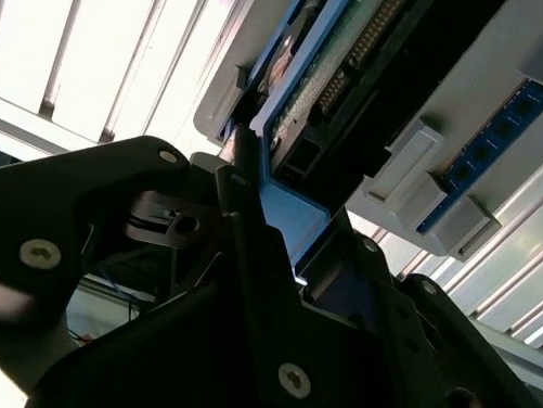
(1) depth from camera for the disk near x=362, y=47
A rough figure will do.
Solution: ~4 inches.
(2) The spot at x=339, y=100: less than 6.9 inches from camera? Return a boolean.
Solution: True
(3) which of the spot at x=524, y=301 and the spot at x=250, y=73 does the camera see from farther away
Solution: The spot at x=524, y=301.
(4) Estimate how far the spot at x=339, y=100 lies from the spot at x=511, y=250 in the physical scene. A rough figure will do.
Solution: ~11 inches.
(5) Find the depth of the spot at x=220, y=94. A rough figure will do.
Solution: ~10 inches.
